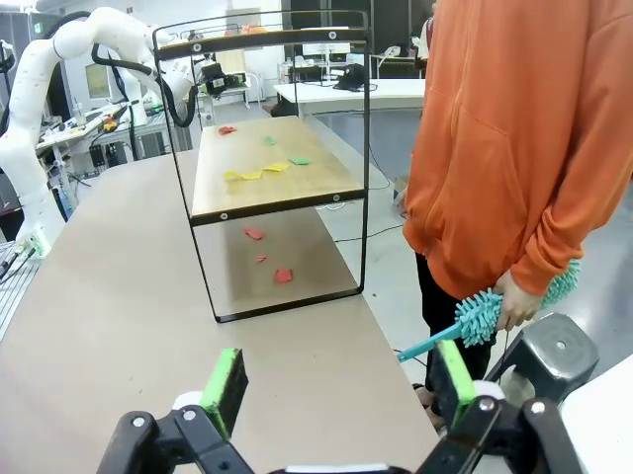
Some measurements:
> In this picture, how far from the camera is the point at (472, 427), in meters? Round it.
About 0.08 meters
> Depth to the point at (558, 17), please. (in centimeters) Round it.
About 34 centimeters
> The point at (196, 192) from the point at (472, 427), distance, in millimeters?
About 406 millimeters
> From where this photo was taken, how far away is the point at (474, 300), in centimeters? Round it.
About 61 centimeters
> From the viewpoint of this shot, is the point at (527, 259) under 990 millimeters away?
Yes
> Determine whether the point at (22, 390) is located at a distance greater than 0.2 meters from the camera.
Yes
